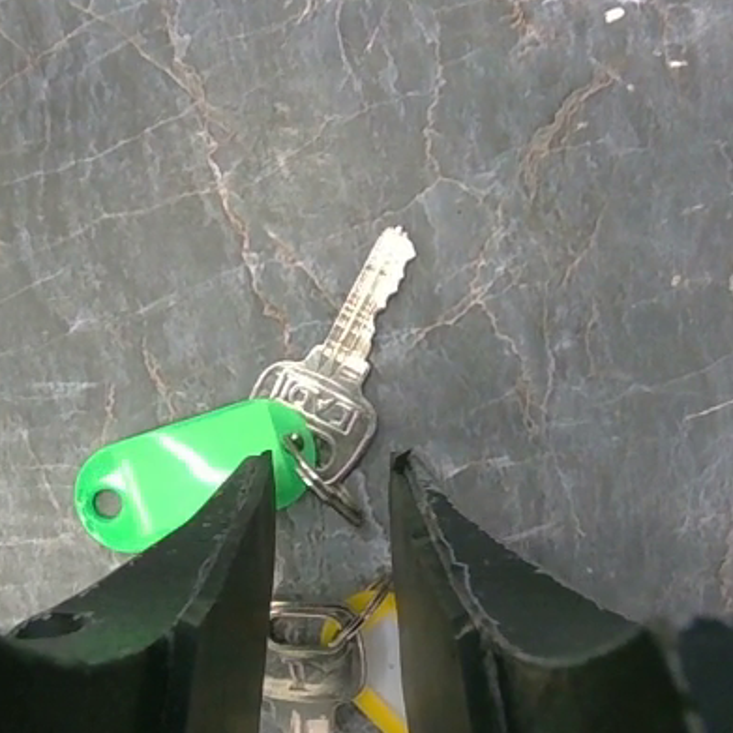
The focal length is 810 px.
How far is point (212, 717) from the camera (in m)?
0.070
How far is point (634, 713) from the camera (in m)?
0.034
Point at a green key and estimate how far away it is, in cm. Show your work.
Pixel: (152, 478)
Opposite edges: (77, 511), (313, 438)
Size in the image = √((313 - 77)² + (511 - 438)²) = 247 px
Actual size ≈ 4.8 cm
Distance = focal length × actual size / size in the image = 810 × 4.8 / 247 = 15.7 cm
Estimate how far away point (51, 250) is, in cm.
16.2
